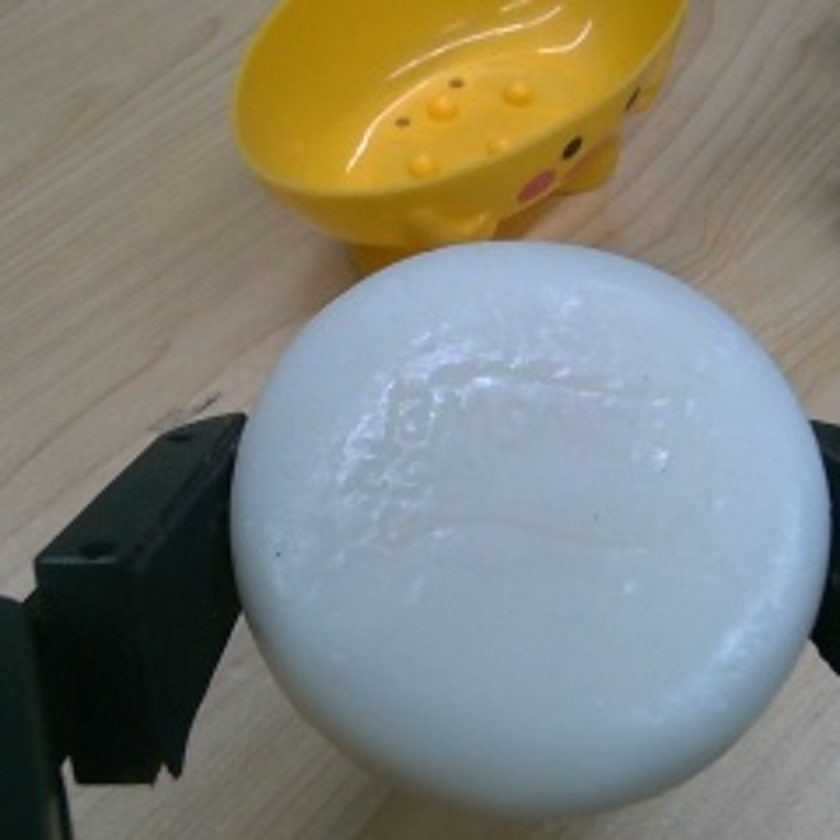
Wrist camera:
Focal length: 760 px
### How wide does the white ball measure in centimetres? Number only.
6.0

